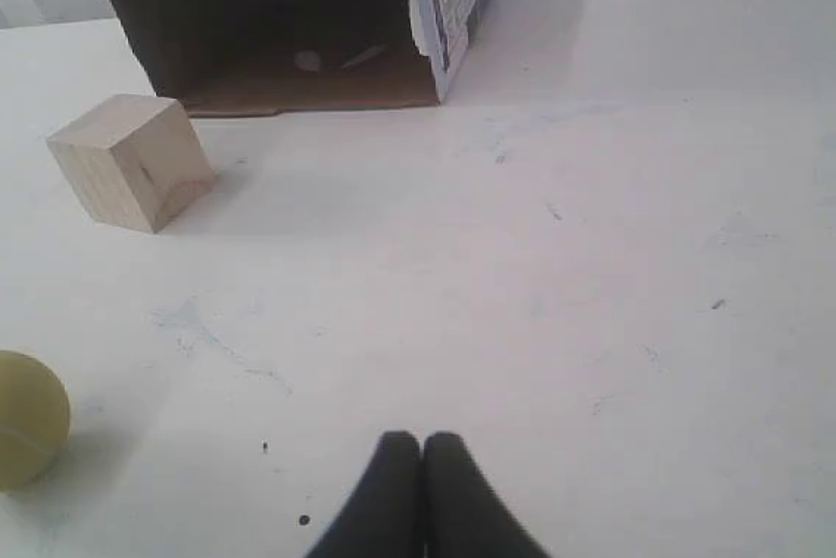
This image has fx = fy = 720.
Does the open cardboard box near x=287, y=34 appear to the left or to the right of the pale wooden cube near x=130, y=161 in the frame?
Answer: Right.
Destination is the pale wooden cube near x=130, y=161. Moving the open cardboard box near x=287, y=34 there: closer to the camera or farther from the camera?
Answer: Closer.
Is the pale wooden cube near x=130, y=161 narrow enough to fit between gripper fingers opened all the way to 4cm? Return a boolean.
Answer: False
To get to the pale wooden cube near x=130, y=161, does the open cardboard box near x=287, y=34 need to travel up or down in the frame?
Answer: Down.
